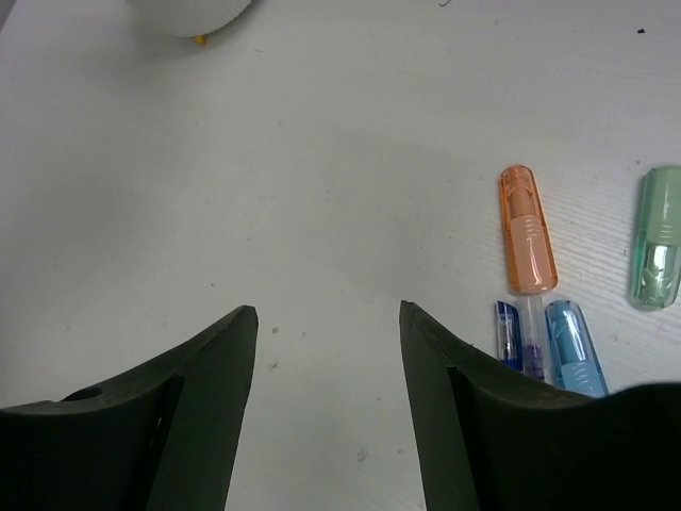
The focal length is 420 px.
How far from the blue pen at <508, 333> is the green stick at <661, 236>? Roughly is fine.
10 centimetres
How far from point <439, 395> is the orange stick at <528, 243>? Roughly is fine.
20 centimetres
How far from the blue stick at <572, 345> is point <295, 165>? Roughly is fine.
24 centimetres
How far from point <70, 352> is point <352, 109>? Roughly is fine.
33 centimetres
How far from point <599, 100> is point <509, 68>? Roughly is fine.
6 centimetres
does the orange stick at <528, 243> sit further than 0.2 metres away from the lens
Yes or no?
Yes
